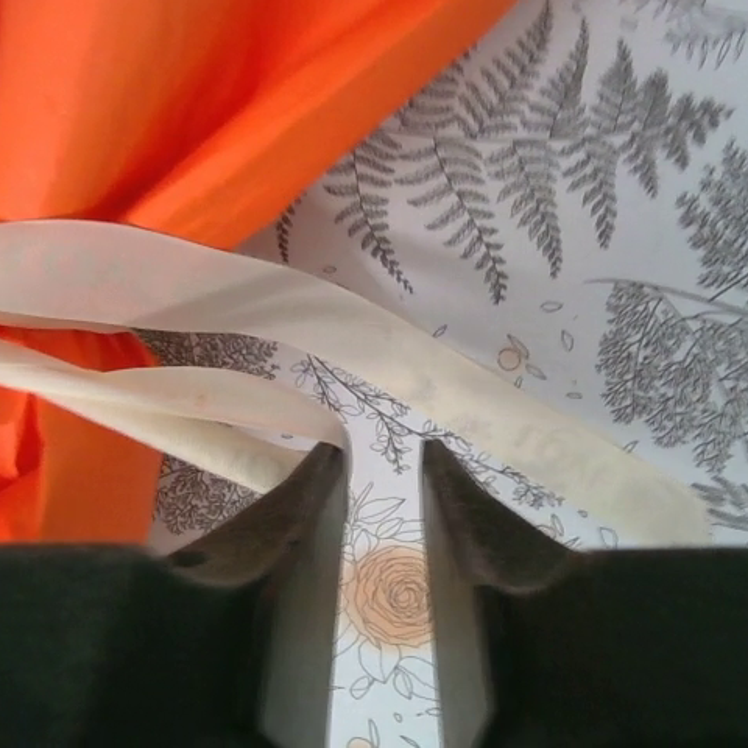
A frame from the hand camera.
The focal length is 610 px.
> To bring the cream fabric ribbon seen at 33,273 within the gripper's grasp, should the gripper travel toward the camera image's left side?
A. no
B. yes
B
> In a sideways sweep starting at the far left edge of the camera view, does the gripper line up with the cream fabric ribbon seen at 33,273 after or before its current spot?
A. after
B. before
B
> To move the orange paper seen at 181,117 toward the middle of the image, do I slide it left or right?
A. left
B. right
B
